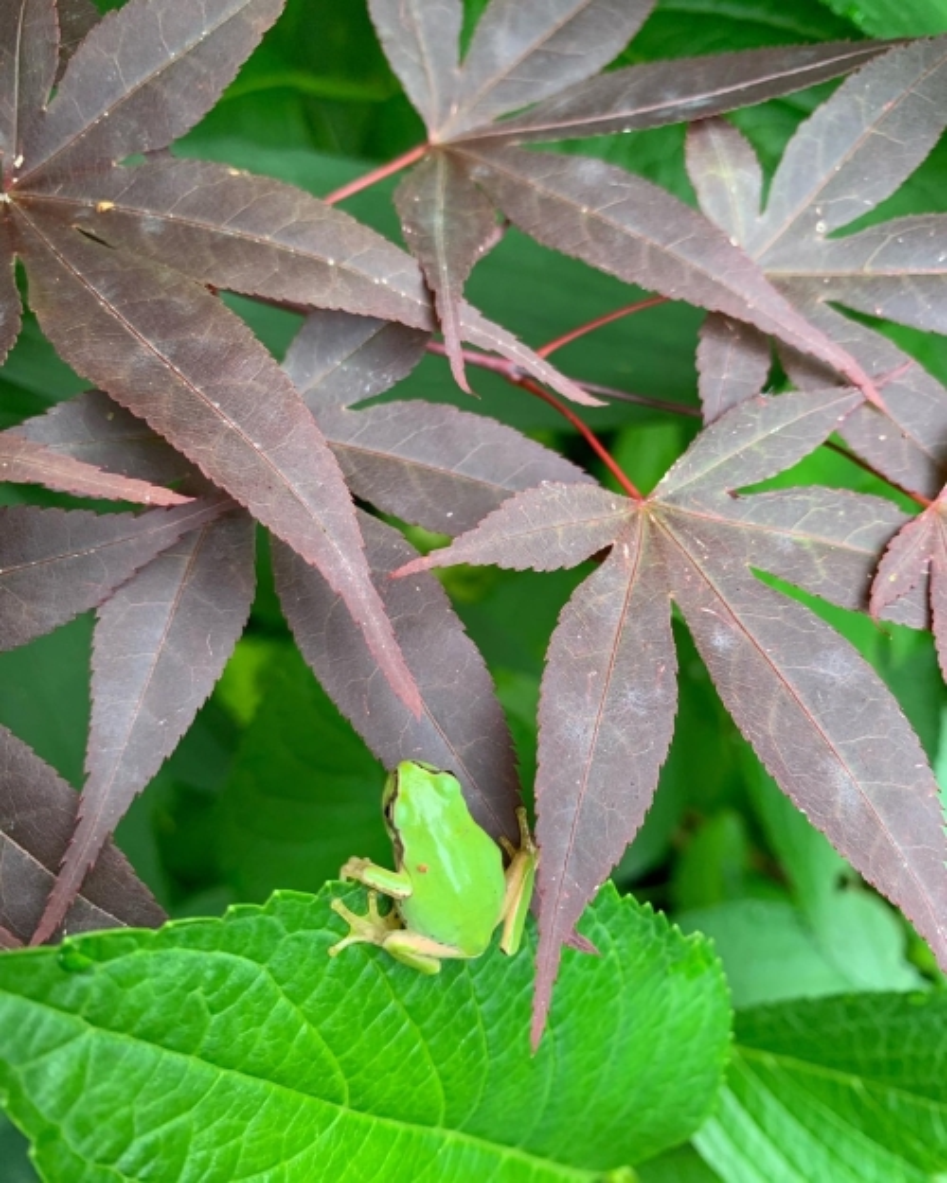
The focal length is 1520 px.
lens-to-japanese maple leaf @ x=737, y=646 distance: 22.8 centimeters.
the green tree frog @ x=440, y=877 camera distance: 24.1 centimeters.
